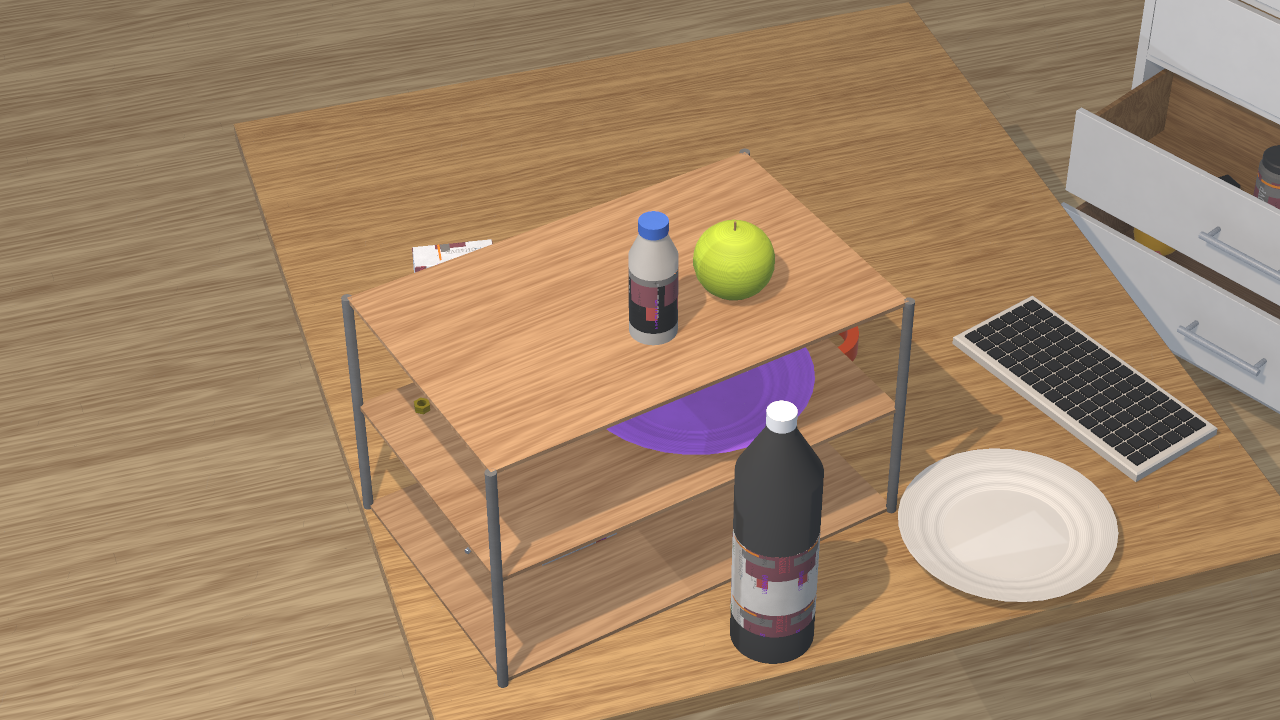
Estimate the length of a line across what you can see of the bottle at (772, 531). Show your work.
Physical size ≈ 8.5 cm
Edge pixels: (733, 531), (819, 533)
Size in the image = √((819 - 733)² + (533 - 531)²) = 86 px
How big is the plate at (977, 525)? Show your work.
Physical size ≈ 23.6 cm
Edge pixels: (898, 525), (1116, 525)
Size in the image = 1116 - 898 = 218 px
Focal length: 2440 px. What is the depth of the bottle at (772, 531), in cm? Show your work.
Distance from the camera = focal length · physical size / size in the image = 2440 · 8.5 / 86 = 241.2 cm
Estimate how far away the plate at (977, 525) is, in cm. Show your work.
Distance from the camera = focal length · physical size / size in the image = 2440 · 23.6 / 218 = 264.1 cm
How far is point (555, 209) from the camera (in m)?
3.117
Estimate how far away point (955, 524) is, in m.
2.674
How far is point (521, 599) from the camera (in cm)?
258.8
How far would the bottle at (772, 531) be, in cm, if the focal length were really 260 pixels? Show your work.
Distance from the camera = focal length · physical size / size in the image = 260 · 8.5 / 86 = 25.7 cm
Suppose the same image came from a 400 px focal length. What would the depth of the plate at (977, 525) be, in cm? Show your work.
Distance from the camera = focal length · physical size / size in the image = 400 · 23.6 / 218 = 43.3 cm
